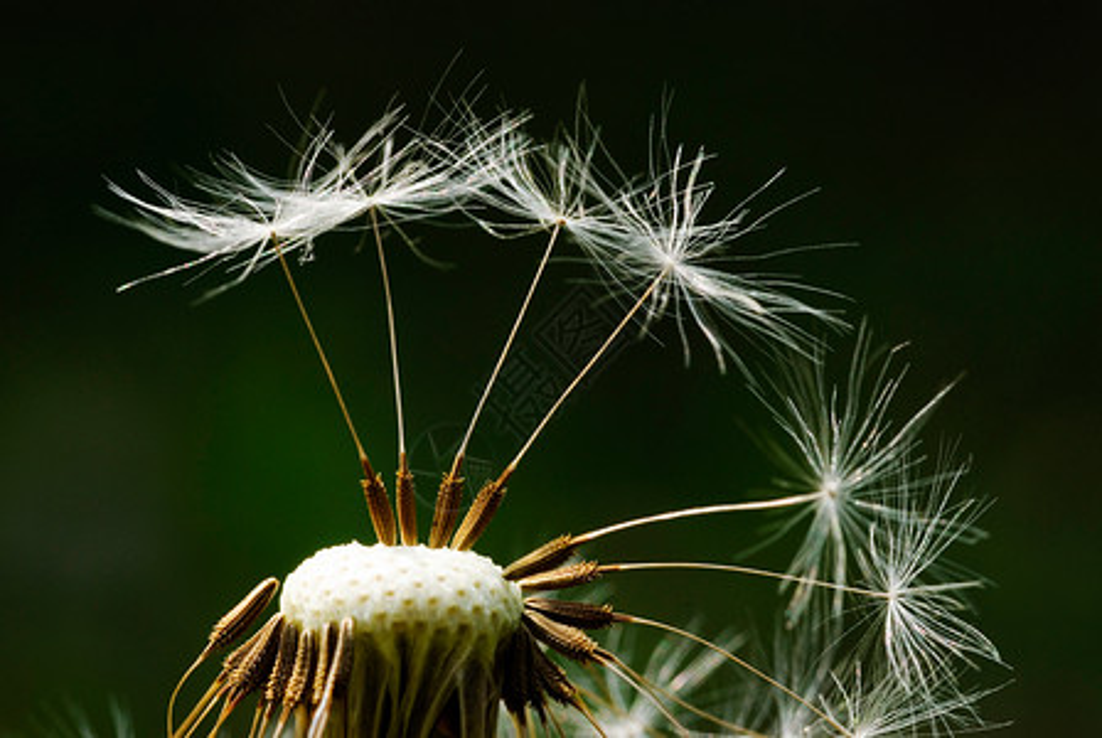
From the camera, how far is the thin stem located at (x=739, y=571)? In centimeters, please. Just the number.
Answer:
10.2
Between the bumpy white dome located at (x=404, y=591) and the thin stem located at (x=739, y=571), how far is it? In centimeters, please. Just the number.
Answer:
1.5
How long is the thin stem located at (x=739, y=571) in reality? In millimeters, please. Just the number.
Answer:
11
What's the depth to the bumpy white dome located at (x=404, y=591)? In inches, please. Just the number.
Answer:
3.7
